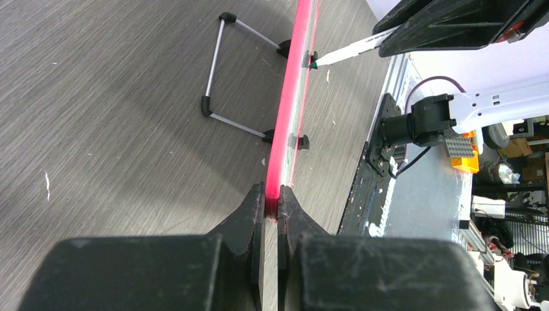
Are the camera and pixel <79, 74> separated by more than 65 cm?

No

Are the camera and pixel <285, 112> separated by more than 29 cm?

No

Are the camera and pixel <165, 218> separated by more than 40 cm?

No

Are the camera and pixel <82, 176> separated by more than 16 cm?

Yes

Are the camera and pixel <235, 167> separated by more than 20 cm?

Yes

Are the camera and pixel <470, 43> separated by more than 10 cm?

Yes

